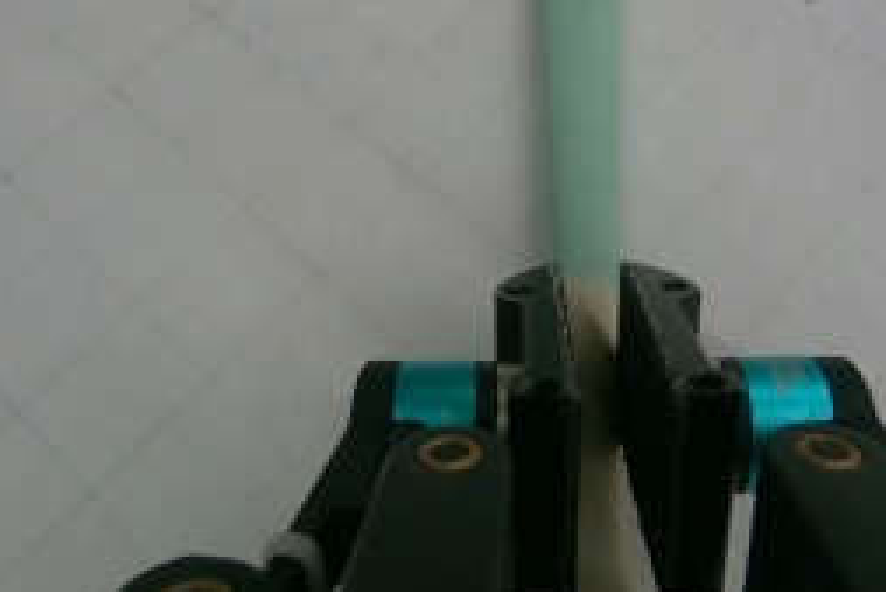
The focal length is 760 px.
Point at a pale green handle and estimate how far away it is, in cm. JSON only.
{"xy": [583, 57], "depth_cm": 14.1}
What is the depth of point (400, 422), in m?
0.080
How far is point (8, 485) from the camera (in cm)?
11.6
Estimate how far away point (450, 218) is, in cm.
13.0
